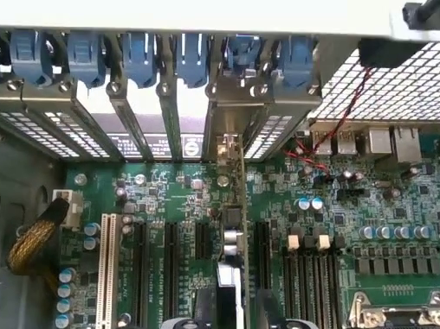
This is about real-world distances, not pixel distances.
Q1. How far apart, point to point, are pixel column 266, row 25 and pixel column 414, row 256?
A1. ~217 millimeters

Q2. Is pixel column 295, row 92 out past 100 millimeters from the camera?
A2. yep

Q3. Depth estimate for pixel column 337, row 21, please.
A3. ~105 millimeters

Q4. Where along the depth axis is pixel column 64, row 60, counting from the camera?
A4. ~134 millimeters

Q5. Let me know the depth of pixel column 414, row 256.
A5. ~244 millimeters

